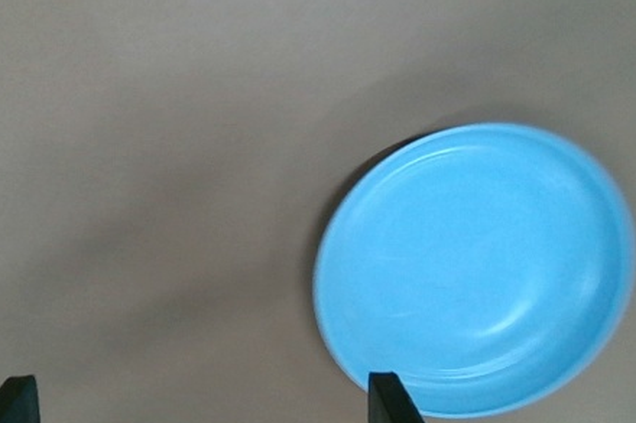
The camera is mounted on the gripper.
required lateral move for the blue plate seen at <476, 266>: Right.
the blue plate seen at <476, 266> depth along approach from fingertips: 8in.
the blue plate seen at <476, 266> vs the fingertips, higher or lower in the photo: Higher.
